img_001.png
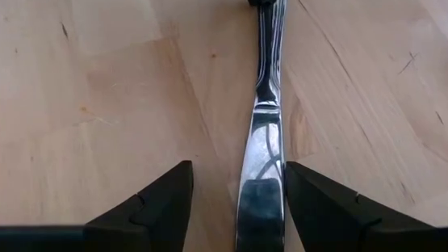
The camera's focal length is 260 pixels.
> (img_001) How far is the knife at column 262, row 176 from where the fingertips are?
18 mm
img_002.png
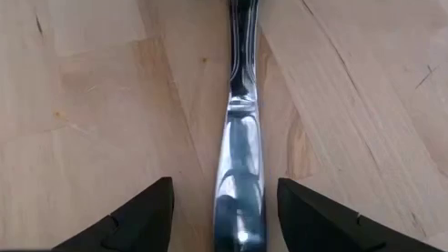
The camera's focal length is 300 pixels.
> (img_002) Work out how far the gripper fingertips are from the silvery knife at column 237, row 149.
20 mm
